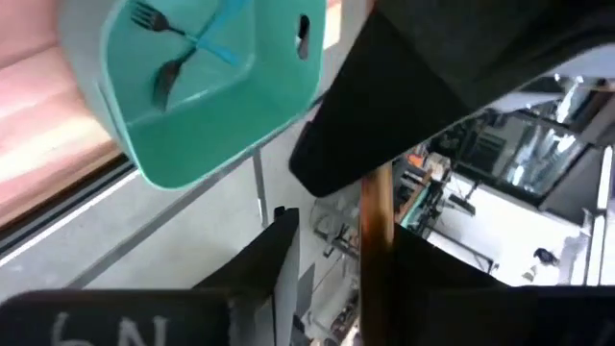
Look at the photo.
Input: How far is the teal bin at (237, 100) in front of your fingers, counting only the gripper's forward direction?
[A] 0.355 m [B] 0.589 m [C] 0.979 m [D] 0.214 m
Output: [A] 0.355 m
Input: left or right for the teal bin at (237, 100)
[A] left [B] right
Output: [A] left
